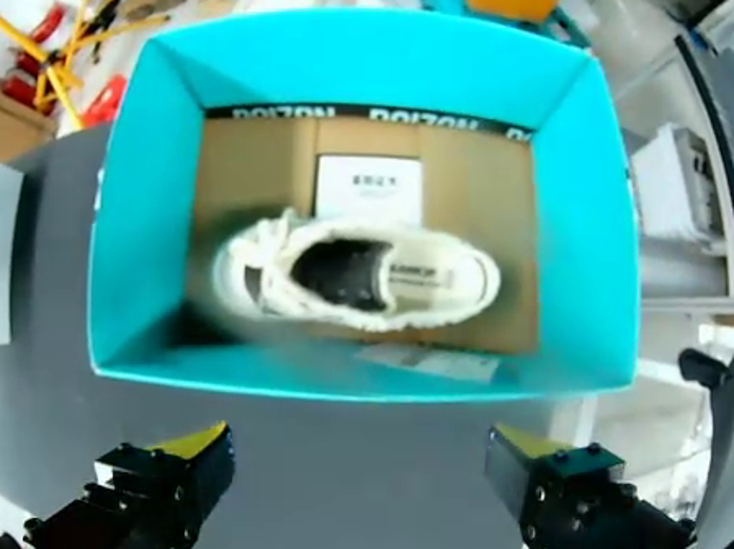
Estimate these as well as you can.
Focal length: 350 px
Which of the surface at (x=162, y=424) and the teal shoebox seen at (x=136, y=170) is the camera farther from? The surface at (x=162, y=424).
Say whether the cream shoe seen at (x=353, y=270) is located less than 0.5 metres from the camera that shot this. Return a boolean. True
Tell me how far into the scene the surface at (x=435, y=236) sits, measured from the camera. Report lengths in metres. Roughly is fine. ~0.30 metres.
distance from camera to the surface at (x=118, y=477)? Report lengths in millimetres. ~57 millimetres.
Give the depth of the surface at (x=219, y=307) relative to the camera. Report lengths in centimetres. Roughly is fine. ~34 centimetres.
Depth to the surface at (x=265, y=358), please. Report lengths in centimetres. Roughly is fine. ~26 centimetres.
